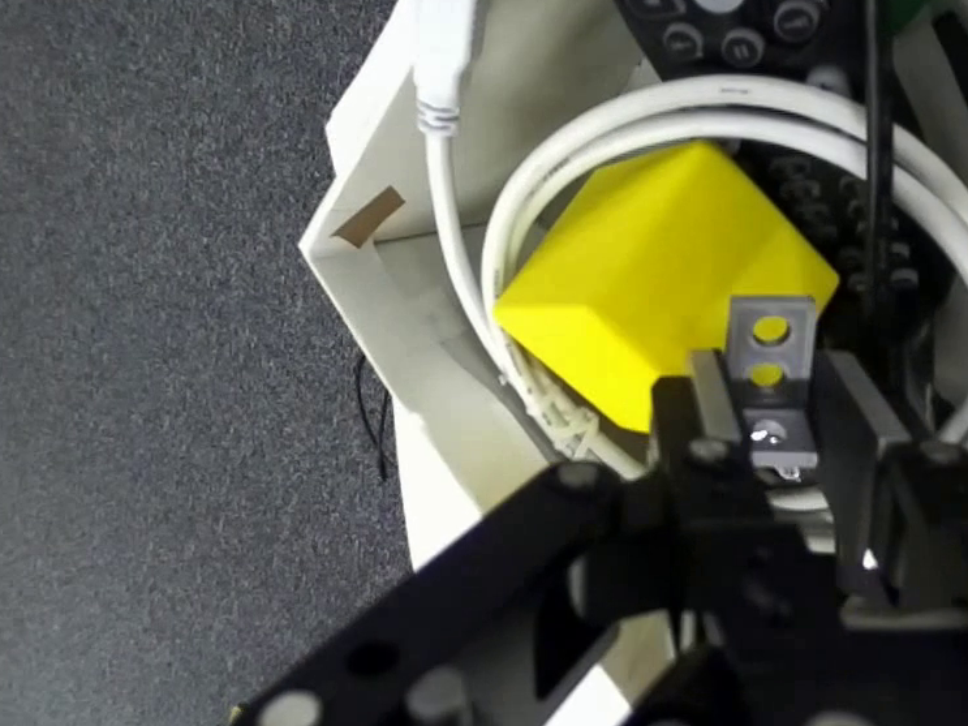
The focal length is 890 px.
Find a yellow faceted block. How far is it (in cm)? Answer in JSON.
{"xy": [674, 241], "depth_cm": 18.4}
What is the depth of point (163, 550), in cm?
210.3
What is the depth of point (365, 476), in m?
1.613
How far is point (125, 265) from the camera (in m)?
1.923
